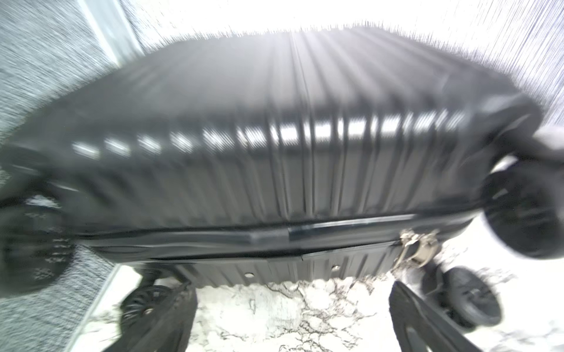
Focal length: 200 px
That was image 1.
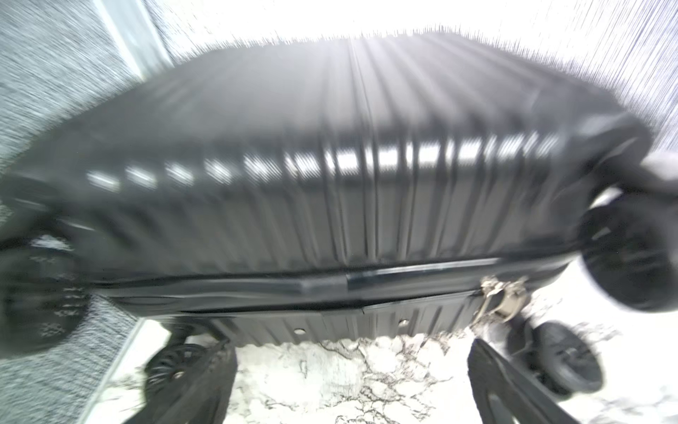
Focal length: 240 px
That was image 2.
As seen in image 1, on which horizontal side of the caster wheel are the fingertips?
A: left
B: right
B
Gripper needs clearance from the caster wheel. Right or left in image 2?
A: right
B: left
A
